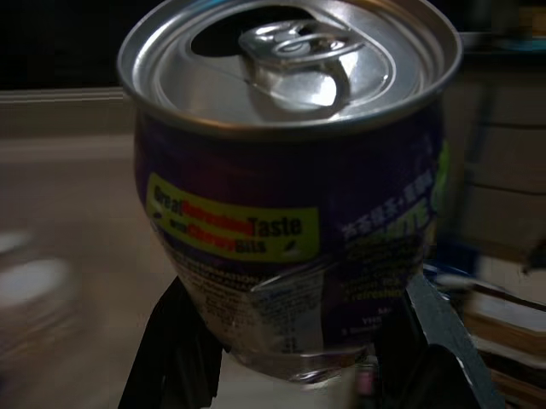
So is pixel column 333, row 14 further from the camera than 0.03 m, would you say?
Yep
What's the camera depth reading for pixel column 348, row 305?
~0.061 m
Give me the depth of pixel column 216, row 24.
~0.068 m
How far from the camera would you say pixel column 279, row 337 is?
~0.063 m
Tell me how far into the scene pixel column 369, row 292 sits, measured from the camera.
~0.061 m
